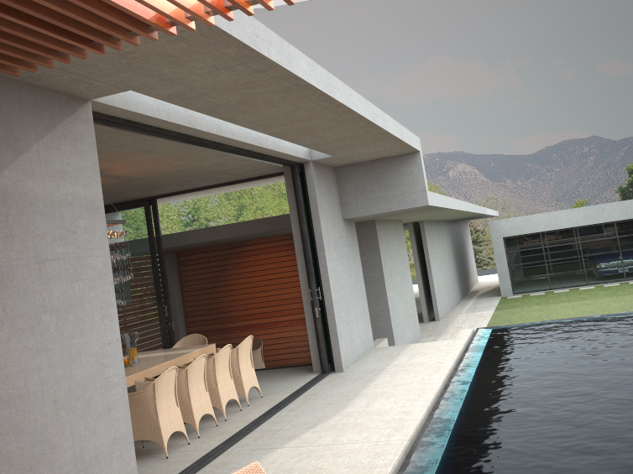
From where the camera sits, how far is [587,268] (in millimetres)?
26809

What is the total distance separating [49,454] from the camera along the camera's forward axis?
15.4 feet

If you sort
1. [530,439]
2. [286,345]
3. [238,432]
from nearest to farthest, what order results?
[530,439] → [238,432] → [286,345]

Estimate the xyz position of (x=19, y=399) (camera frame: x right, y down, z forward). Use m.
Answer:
(-1.80, 0.99, 4.49)

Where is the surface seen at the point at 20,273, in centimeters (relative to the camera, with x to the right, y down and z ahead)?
(-187, 23, 465)

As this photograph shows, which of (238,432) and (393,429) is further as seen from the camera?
(238,432)

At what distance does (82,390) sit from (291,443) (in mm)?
2937

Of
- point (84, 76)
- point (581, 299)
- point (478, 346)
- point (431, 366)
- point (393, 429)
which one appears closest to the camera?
point (84, 76)

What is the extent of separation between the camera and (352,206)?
12811mm

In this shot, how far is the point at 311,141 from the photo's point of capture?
9.57 m

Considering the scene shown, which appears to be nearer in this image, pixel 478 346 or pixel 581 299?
pixel 478 346

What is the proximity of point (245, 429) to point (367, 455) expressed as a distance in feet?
6.51

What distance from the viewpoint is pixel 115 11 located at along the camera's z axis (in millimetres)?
3497

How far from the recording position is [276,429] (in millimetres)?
8236

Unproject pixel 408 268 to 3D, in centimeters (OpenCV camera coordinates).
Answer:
(225, 77, 1843)

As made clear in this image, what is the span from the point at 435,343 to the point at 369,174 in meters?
3.14

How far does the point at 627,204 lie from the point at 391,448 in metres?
22.1

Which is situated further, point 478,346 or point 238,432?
point 478,346

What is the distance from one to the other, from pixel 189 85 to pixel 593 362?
636 cm

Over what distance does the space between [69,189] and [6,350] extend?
132cm

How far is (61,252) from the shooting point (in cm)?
508

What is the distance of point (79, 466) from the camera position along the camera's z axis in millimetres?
4968

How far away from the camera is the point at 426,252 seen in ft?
73.0
